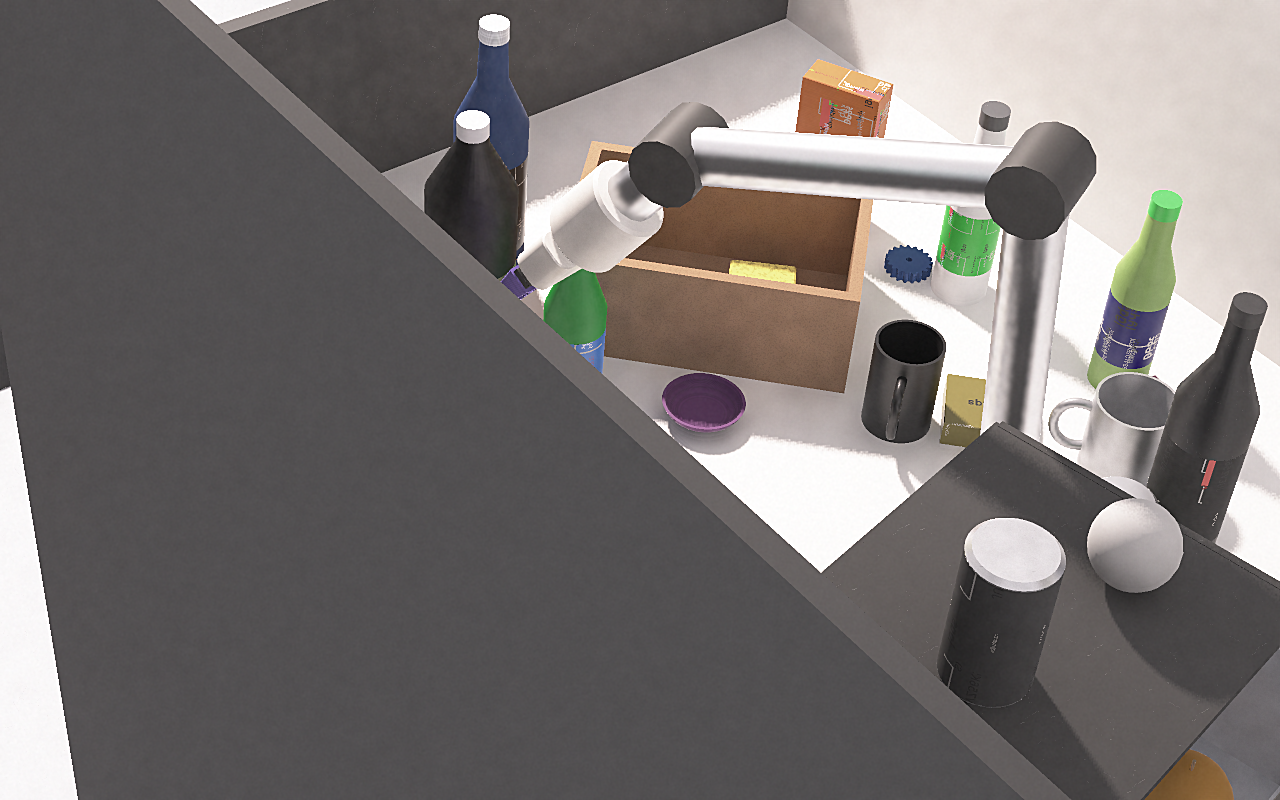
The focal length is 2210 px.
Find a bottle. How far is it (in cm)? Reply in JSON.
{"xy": [1211, 426], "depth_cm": 194.8}
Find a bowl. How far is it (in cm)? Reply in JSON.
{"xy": [703, 402], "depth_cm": 220.2}
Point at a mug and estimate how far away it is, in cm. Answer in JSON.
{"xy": [903, 381], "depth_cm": 211.7}
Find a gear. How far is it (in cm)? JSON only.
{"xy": [908, 264], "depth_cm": 237.7}
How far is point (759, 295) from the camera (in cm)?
216.6
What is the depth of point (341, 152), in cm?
149.8
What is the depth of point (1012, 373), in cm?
171.7
